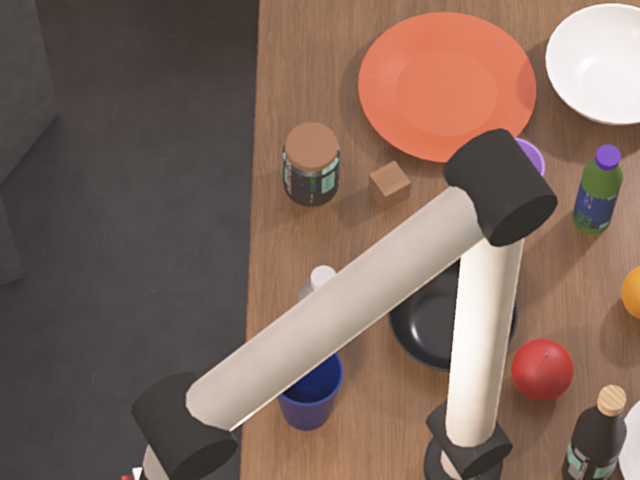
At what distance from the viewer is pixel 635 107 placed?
8.452ft

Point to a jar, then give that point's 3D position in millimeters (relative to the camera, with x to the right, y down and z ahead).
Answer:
[311,164], at (-11, -95, 2416)

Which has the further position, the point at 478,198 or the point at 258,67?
the point at 258,67

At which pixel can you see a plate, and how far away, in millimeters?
[445,83], 2594 millimeters

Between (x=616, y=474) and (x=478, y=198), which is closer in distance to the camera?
(x=478, y=198)

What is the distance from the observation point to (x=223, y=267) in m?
3.409

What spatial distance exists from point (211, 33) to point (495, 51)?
1.136 metres

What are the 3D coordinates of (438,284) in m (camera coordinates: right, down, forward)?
(0.151, 0.057, 2.442)

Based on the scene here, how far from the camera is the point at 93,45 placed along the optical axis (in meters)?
3.631

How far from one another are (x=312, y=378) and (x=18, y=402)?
105.6 centimetres

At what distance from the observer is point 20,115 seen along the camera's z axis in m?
3.414

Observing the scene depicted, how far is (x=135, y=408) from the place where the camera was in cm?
178.1

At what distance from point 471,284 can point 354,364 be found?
0.591m

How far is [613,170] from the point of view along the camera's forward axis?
237.3 cm

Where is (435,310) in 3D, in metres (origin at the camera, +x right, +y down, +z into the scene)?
(0.147, 0.090, 2.433)

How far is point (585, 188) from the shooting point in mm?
2408

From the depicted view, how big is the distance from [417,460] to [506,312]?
0.498 m

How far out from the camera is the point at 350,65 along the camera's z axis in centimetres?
261.1

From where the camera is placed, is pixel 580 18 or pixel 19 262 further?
pixel 19 262
